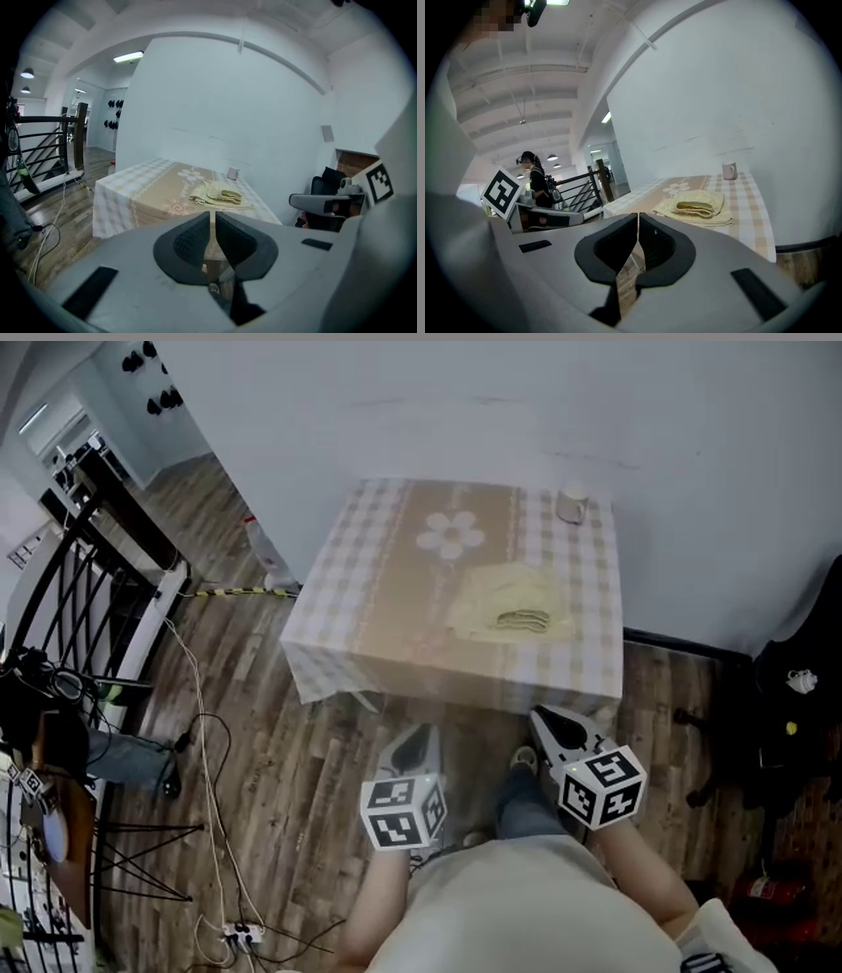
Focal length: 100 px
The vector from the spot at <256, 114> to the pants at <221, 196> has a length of 79 centimeters.
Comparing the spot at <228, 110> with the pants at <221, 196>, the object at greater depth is the spot at <228, 110>.
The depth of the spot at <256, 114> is 77 centimeters.
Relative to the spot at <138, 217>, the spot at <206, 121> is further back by 49 centimeters.
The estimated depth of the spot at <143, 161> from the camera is 84 centimeters.
